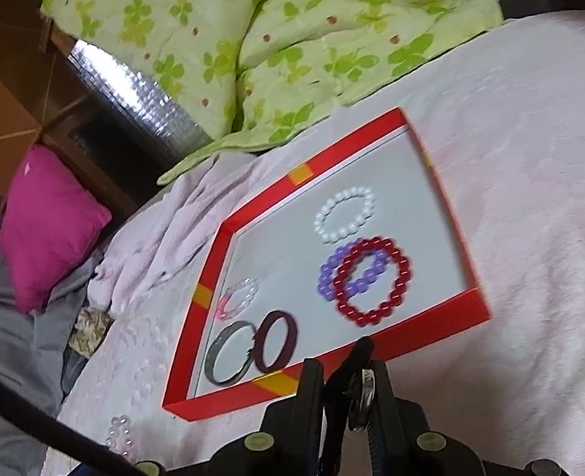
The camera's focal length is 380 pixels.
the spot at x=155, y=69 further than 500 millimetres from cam Yes
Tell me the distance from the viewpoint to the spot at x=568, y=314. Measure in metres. It's about 0.15 metres away.
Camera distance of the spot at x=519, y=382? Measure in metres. Its depth is about 0.15 metres.
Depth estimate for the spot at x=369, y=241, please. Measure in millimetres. Maybe 276 millimetres.
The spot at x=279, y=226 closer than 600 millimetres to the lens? Yes
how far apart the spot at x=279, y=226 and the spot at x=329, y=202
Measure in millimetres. About 78 millimetres, straight-line.
